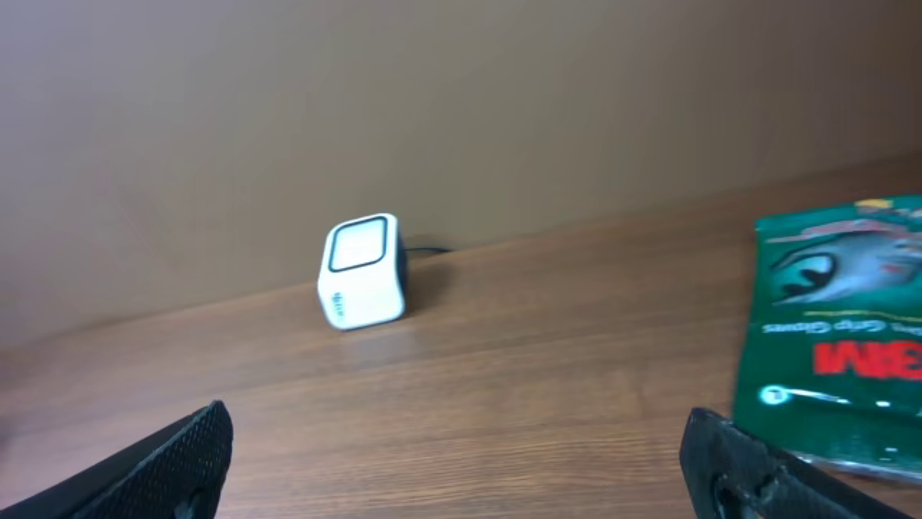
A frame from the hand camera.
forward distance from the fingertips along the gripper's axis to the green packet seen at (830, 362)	17.0 cm
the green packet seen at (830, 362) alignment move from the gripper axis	23.6 cm to the right / 11.1 cm down
